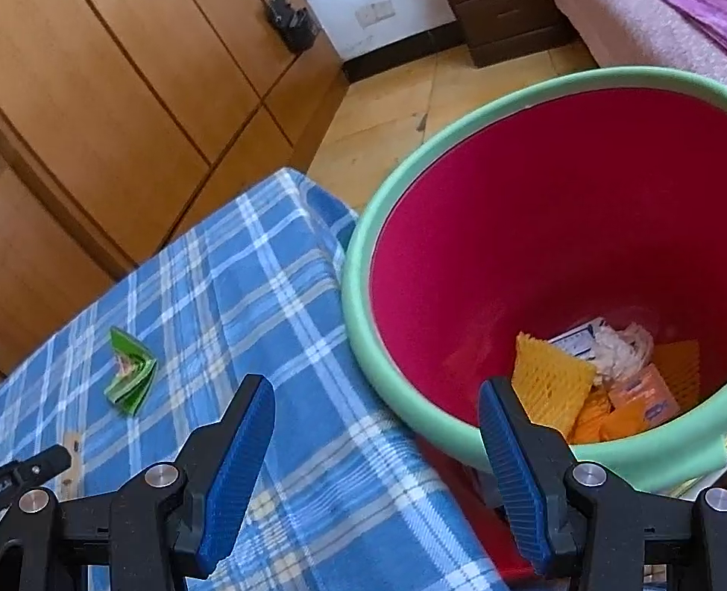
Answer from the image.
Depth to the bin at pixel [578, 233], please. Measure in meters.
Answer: 0.335 metres or so.
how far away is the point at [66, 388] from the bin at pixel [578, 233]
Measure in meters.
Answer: Approximately 0.490 metres.
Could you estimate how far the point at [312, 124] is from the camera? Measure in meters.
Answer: I'd say 1.755 metres.
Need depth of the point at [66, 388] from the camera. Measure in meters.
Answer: Looks like 0.386 metres.
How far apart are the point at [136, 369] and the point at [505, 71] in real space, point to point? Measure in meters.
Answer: My estimate is 1.662 metres.
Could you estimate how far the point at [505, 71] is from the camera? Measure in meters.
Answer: The point at [505, 71] sits about 1.535 metres away.
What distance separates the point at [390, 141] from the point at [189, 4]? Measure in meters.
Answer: It comes to 0.842 metres.
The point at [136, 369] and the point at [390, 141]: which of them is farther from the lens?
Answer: That's the point at [390, 141].
